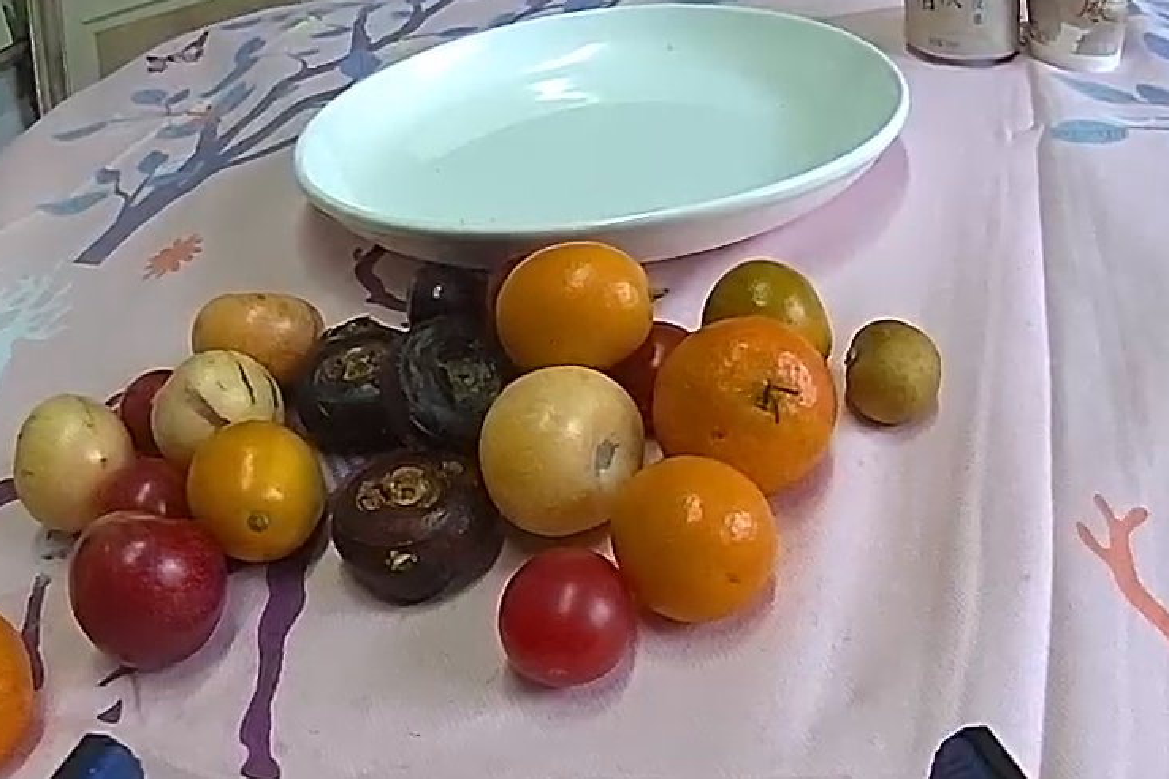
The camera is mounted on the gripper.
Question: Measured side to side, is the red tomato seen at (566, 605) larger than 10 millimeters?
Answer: Yes.

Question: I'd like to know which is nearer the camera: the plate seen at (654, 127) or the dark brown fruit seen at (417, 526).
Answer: dark brown fruit

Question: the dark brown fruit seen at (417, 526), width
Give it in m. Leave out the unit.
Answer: 0.038

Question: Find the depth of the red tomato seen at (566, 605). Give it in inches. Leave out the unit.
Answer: 8.0

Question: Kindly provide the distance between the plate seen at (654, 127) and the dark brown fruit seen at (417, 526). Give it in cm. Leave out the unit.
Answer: 26.1

